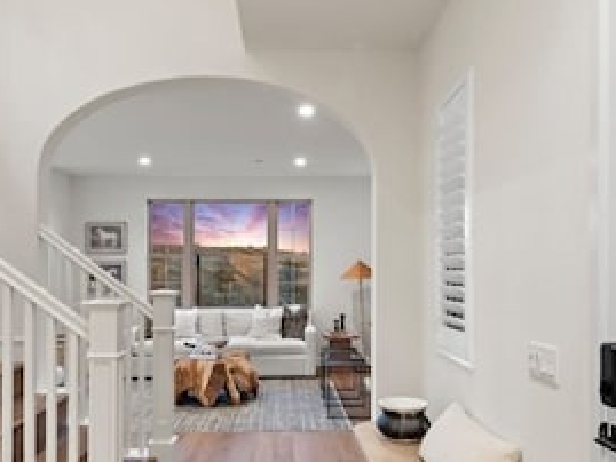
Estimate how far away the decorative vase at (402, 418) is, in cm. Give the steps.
Edges: (373, 419), (430, 420)
Real size ≈ 26.6 cm
Apparent size = √((430 - 373)² + (420 - 419)²) = 57 px
Focal length ≈ 580 px
Depth = focal length · real size / apparent size = 580 · 26.6 / 57 = 270.7 cm
